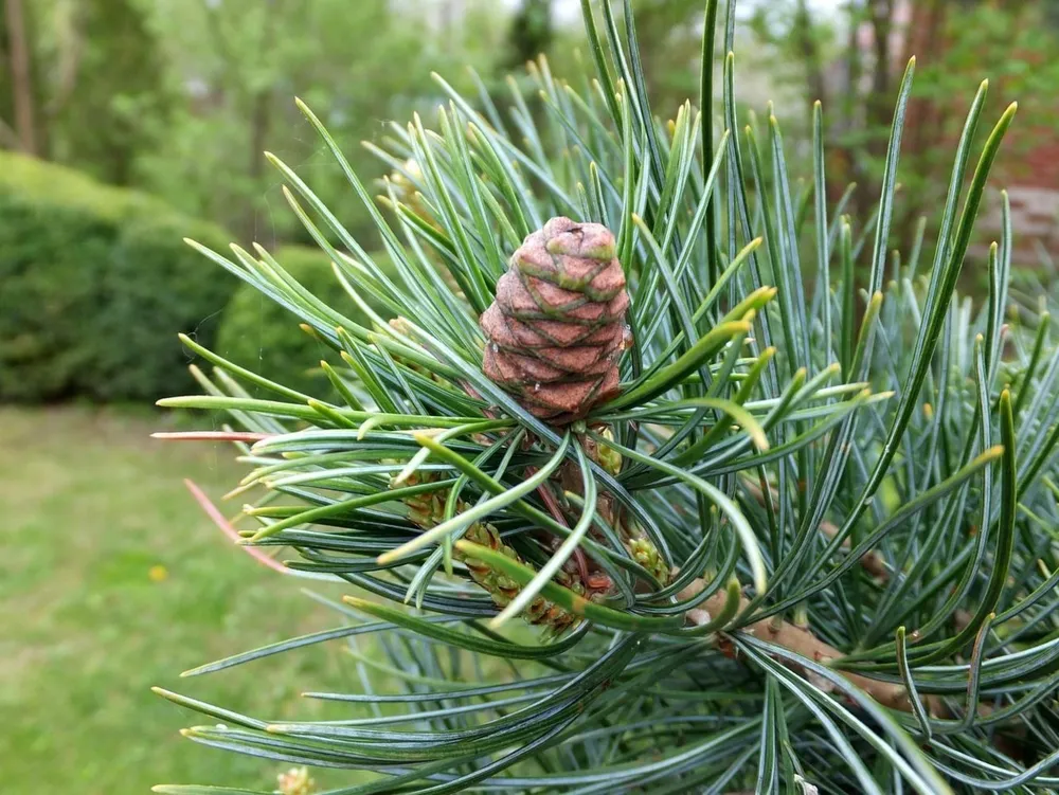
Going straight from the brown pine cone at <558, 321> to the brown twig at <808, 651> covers 3.0 inches.
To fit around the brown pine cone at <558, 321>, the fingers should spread 0.8 inches.
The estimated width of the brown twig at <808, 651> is 0.3 inches.
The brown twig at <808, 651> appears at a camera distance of 6.6 inches.
